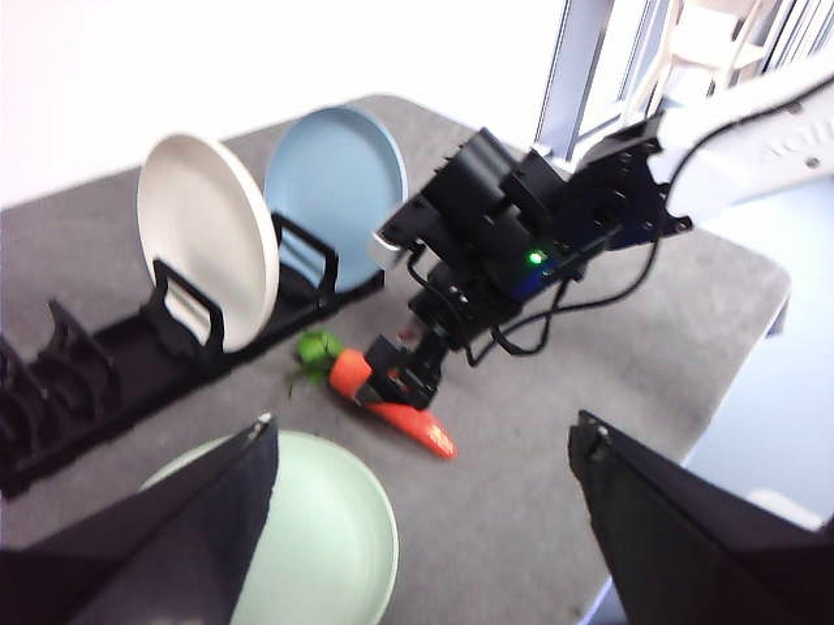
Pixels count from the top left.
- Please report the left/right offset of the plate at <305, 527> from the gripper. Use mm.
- Estimate: 94 mm to the left.
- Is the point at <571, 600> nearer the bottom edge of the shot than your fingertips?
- Yes.
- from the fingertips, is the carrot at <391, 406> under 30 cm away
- no
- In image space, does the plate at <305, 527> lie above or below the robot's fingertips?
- In the camera image, the plate at <305, 527> is below the robot's fingertips.
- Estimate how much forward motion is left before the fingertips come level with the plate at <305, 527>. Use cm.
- Something like 25.6 cm.
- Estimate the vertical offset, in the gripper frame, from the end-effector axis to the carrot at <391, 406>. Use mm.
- The gripper should go 192 mm down.
